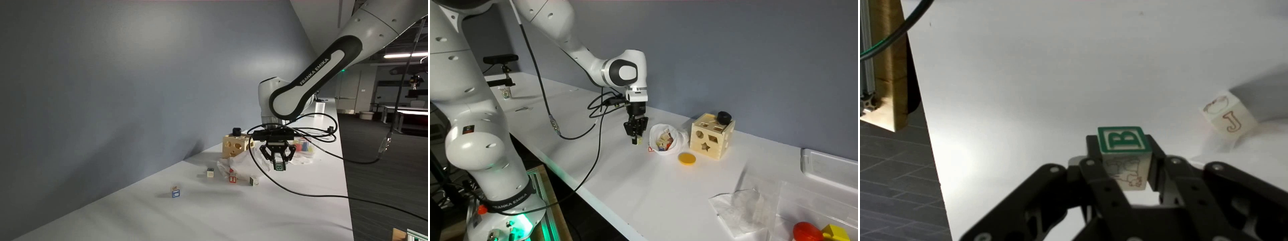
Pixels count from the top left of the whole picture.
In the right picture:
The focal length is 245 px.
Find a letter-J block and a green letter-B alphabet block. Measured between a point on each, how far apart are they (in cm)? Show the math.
Letter-J block: at (1231, 115), depth ≈ 21.4 cm
Green letter-B alphabet block: at (1125, 157), depth ≈ 14.2 cm
Gap in the image plane ≈ 11.0 cm
Depth gap = 21.4 − 14.2 = 7.2 cm
Distance = √(gap in the image plane² + depth gap²) = √(11.0² + 7.2²) = 13.1 cm
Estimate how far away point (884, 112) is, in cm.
48.0
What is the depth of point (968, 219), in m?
0.396
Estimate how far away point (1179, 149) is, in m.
0.270
